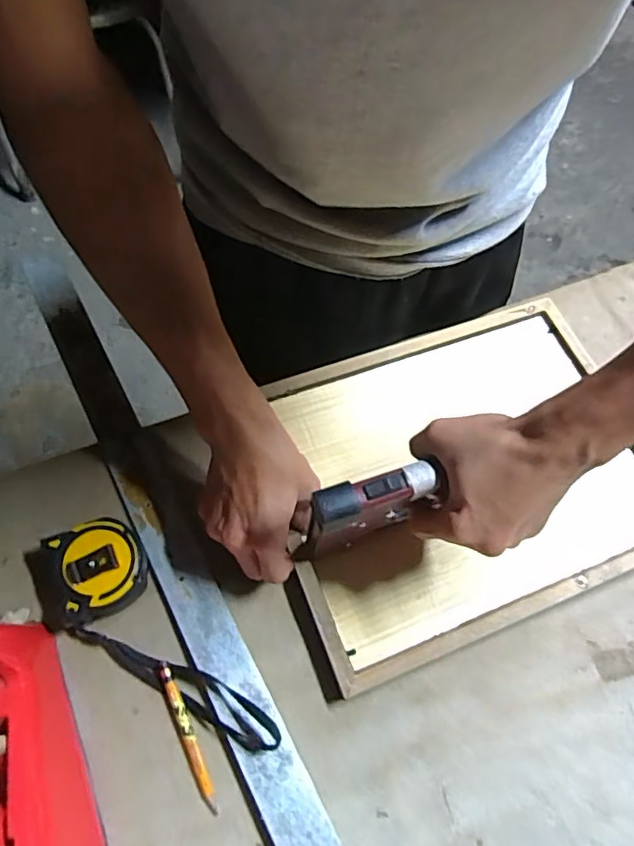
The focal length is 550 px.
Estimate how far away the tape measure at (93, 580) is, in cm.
40.7
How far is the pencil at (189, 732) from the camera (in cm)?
38.0
